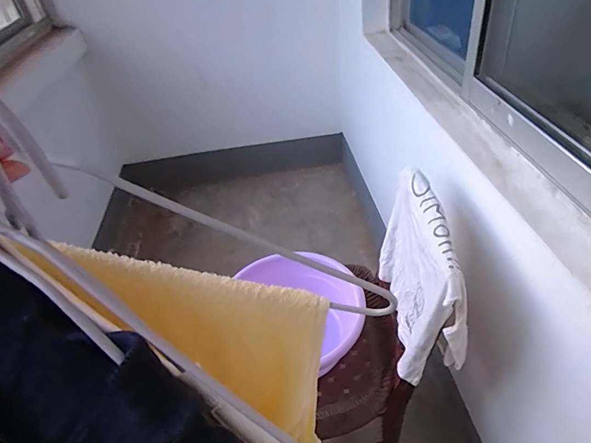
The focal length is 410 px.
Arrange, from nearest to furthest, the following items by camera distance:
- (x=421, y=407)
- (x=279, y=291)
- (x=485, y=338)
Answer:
1. (x=279, y=291)
2. (x=485, y=338)
3. (x=421, y=407)

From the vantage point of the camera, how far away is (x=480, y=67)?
1.01m

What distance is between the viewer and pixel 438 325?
0.73m

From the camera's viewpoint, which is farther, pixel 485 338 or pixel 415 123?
pixel 415 123

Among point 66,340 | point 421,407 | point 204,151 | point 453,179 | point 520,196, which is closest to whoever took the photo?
point 66,340

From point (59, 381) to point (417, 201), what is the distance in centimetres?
75.0

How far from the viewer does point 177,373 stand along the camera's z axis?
21.8 cm

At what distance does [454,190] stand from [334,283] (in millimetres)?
431

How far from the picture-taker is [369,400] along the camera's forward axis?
0.92 m

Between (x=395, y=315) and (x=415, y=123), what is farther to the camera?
(x=415, y=123)

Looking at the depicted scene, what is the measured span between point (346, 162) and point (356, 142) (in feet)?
0.45

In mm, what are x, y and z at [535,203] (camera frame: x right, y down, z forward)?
(459, -34, 741)

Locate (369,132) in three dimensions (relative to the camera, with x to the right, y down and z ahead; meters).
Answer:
(0.447, -0.532, 2.414)

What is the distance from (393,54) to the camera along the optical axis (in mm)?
1528

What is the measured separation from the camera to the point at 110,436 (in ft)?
0.70

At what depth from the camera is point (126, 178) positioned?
95.82 inches

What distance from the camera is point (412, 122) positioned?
2.26m

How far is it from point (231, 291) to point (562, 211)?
68.1 centimetres

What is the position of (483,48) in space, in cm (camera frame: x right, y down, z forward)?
(46.9, -43.2, 97.6)

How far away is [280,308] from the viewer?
306 millimetres

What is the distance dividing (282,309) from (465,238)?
2.746 ft

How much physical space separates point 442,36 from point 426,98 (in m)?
0.49

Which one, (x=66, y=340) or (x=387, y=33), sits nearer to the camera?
(x=66, y=340)
